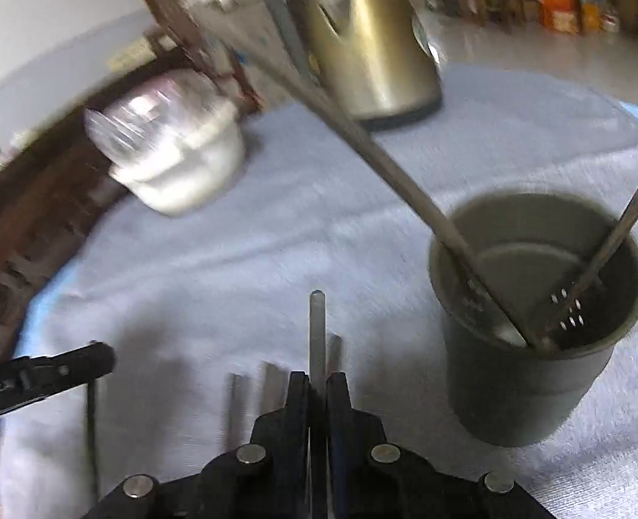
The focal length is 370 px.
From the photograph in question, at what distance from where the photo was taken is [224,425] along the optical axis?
0.209 metres

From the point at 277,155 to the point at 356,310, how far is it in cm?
29.1

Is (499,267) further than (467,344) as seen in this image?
Yes

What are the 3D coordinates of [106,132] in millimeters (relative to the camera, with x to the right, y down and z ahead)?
(-257, -160, 375)

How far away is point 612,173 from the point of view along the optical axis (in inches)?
9.84

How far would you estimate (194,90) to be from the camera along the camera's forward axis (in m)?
0.381

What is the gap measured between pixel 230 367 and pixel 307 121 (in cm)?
39.7

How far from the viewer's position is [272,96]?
2053mm

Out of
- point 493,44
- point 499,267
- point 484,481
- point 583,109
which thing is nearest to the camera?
point 484,481

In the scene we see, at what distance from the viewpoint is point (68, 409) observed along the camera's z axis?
26.1cm

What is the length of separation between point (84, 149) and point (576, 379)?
686 millimetres

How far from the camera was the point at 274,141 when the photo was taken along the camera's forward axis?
0.503m

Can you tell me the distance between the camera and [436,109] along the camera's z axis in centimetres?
42.2

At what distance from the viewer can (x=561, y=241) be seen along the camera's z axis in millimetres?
130

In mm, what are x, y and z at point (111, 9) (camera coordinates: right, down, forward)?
(-1207, -1511, 1536)

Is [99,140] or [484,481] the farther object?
[99,140]

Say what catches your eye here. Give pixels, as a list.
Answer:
- long spoon (307, 86)
- grey cup (534, 319)
- thin metal utensil handle (317, 329)

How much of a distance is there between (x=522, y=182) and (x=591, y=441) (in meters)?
0.220
